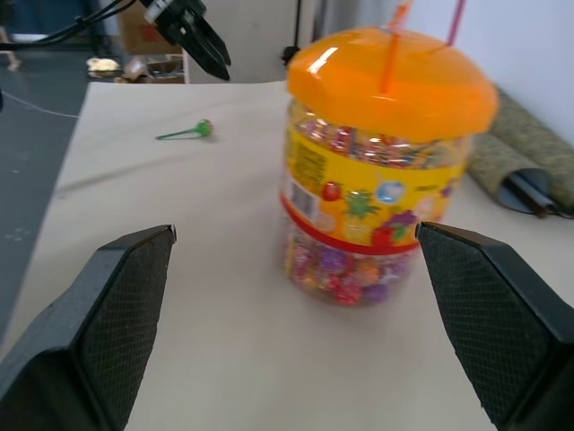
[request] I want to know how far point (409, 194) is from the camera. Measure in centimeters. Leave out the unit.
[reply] 21.6
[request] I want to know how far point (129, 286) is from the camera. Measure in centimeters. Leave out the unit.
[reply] 7.1
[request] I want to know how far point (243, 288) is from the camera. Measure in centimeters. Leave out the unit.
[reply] 29.0
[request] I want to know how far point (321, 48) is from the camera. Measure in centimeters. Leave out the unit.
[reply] 22.6
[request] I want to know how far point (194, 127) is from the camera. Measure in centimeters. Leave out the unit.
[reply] 51.8
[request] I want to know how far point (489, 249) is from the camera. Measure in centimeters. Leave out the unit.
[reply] 7.3
